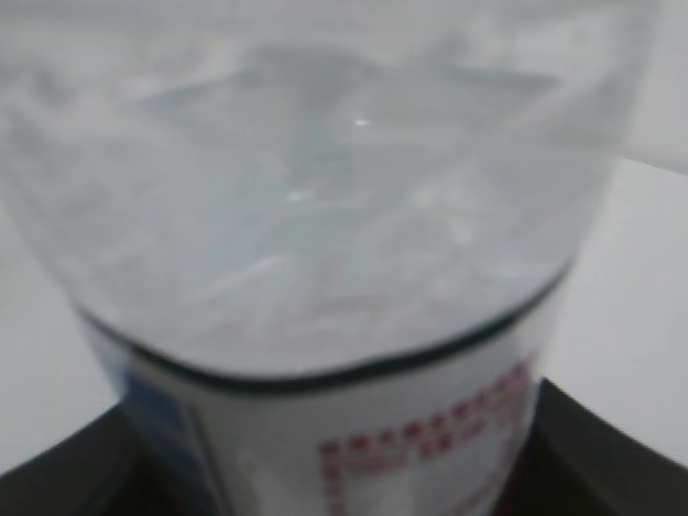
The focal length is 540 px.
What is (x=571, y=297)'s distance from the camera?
0.304m

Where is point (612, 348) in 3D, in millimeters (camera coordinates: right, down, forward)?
(137, 46, 279)

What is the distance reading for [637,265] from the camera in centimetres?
32.9

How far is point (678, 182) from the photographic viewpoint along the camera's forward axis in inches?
15.96

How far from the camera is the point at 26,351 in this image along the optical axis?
0.263 meters

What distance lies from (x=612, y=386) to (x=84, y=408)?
24.2 cm

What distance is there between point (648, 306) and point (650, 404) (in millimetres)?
70

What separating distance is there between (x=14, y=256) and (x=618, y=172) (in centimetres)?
41.3

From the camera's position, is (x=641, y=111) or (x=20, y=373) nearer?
(x=20, y=373)

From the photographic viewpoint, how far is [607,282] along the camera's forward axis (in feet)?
1.036

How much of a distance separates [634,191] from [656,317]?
130 millimetres

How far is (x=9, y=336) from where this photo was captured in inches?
10.62

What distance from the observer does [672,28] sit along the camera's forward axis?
1.201ft

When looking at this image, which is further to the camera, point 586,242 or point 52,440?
point 586,242

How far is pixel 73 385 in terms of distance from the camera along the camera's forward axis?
0.250 m

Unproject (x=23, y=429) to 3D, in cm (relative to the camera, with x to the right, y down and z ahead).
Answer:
(-13.5, 7.2, 23.2)

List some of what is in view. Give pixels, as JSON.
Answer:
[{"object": "bottle", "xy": [323, 269]}]
